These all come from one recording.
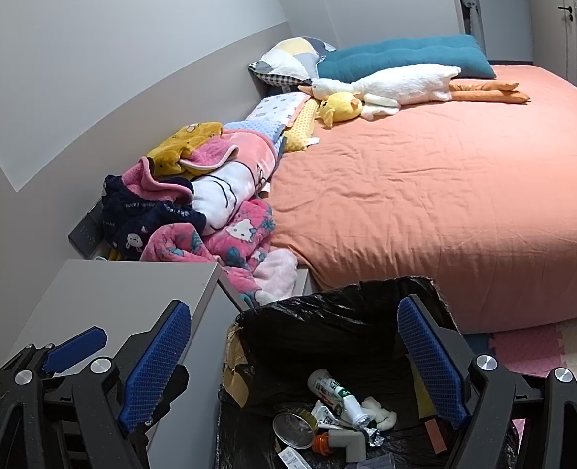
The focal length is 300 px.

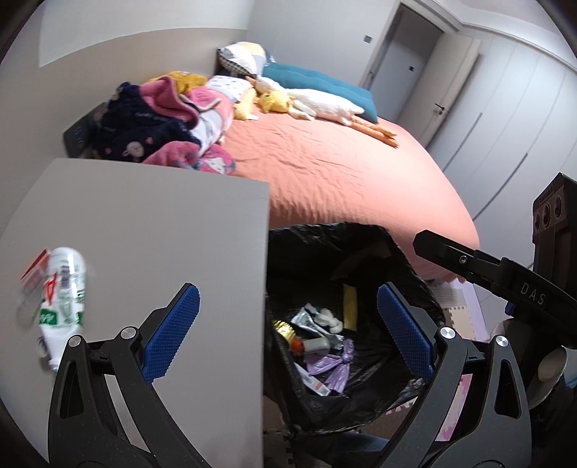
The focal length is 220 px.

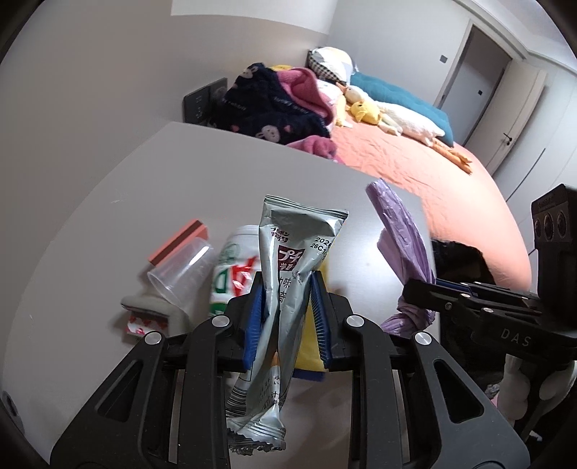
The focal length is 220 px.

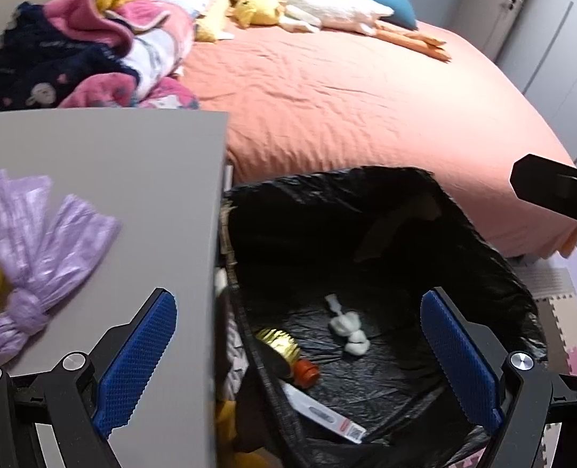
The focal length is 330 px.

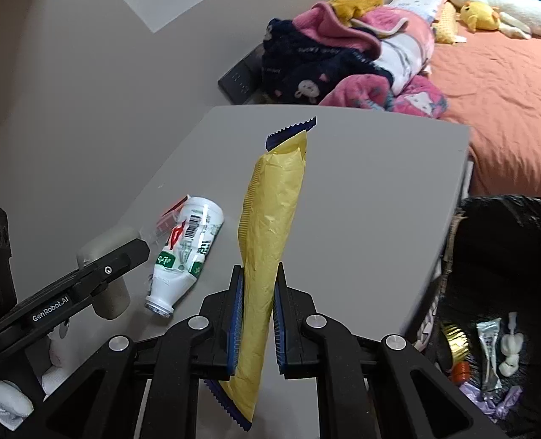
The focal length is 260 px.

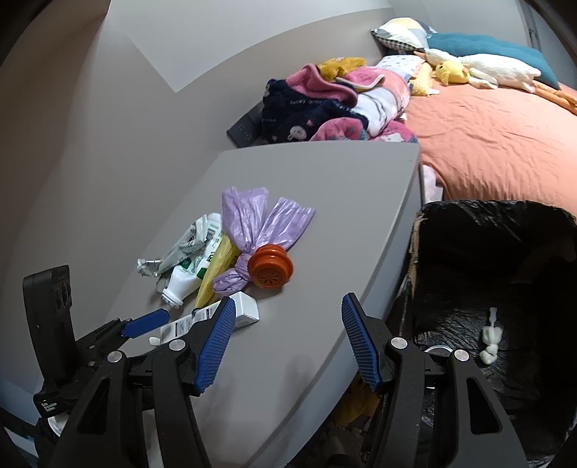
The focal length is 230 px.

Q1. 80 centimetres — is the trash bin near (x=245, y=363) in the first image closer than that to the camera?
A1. yes

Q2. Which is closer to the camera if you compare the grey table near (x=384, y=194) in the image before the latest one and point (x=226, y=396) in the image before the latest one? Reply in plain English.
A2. The grey table near (x=384, y=194) in the image before the latest one and point (x=226, y=396) in the image before the latest one differ in depth, and the closer of them is point (x=226, y=396) in the image before the latest one.

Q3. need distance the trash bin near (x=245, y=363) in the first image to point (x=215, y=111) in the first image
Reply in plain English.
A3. Straight-line distance, the trash bin near (x=245, y=363) in the first image to point (x=215, y=111) in the first image: 114.7 centimetres.

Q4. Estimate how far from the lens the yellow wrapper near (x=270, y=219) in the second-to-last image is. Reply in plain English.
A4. From the lens, the yellow wrapper near (x=270, y=219) in the second-to-last image is about 11.0 centimetres away.

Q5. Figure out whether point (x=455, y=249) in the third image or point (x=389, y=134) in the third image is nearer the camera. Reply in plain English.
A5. Between point (x=455, y=249) in the third image and point (x=389, y=134) in the third image, the nearer to the camera turns out to be point (x=455, y=249) in the third image.

